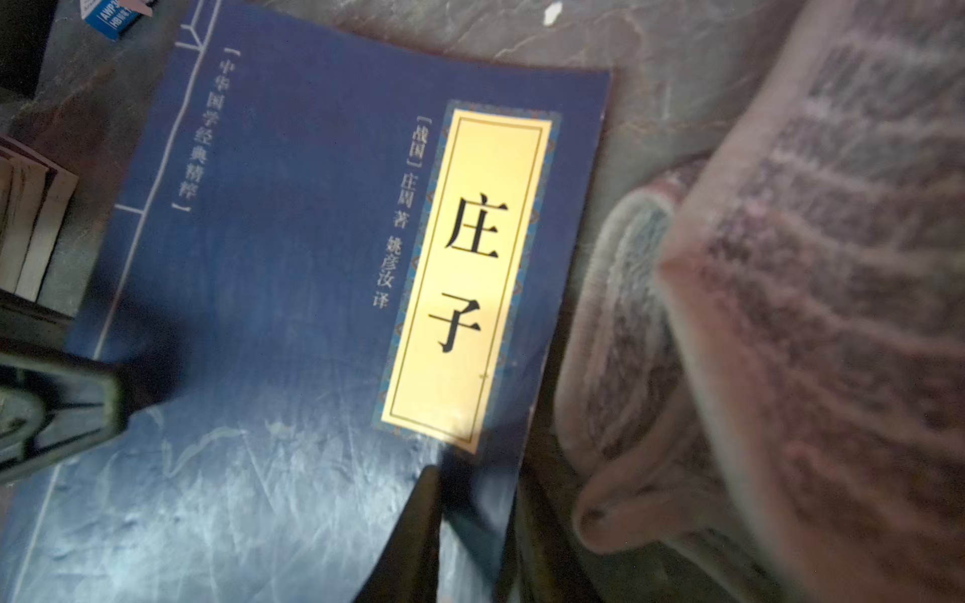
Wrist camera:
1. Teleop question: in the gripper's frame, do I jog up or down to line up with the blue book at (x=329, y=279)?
Move up.
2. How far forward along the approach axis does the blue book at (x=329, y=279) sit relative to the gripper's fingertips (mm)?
Roughly 37 millimeters.
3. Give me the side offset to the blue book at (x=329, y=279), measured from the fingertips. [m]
Estimate: 0.048 meters to the left.
